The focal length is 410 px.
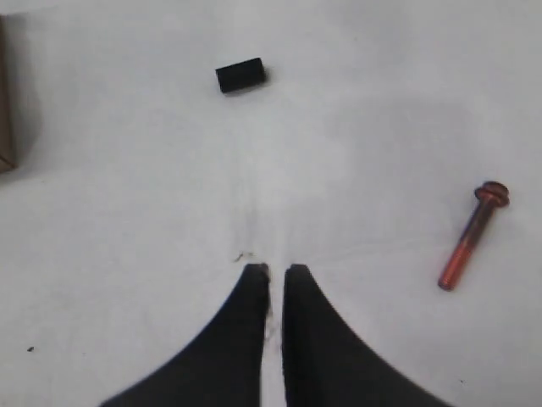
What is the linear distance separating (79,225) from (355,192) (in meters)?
0.180

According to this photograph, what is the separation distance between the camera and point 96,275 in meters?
0.256

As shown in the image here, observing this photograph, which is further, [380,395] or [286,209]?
[286,209]

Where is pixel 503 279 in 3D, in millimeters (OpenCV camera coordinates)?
(135, 56, 250)

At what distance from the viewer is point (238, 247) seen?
0.857ft

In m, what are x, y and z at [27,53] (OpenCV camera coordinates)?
(-0.192, -0.101, 0.322)

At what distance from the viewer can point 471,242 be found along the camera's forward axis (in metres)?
0.253

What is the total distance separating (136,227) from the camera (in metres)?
0.268

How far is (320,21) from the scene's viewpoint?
1.072 feet

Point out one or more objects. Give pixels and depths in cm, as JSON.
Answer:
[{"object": "cloth", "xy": [128, 170], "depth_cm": 28.3}, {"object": "bolt", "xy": [473, 236], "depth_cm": 25.4}, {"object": "black sleeve", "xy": [240, 75], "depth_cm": 29.6}]

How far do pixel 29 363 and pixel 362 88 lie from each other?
0.275 m

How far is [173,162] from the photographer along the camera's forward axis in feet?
0.933

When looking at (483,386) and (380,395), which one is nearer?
(380,395)

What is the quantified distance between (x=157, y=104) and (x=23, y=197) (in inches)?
4.24

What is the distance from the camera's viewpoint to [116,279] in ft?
0.837

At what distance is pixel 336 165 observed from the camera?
28.1 centimetres

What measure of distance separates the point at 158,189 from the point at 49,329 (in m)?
0.103

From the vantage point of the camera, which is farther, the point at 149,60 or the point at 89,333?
the point at 149,60
